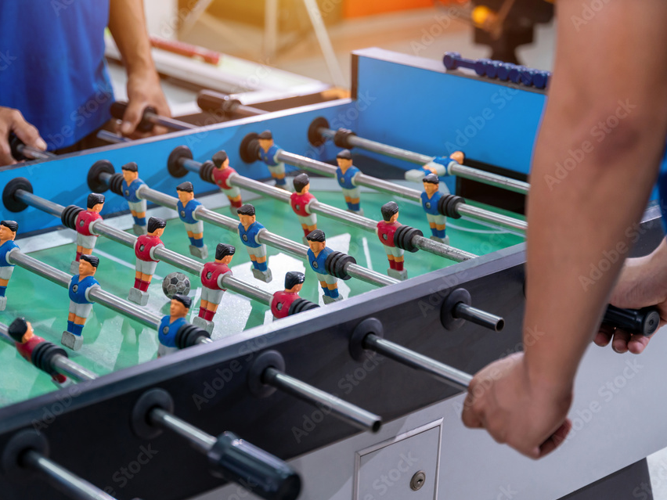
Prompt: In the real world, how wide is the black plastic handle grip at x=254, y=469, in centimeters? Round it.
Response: 4 cm.

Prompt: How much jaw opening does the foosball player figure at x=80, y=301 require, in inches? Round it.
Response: 1 in.

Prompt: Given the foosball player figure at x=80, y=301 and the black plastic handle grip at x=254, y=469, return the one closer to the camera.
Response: The black plastic handle grip.

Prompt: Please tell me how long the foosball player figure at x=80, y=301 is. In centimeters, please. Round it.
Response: 11 cm.

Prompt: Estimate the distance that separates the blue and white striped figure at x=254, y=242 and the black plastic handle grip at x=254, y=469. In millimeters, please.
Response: 577 mm.

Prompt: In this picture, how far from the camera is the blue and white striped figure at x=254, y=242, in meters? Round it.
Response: 1.68 m.

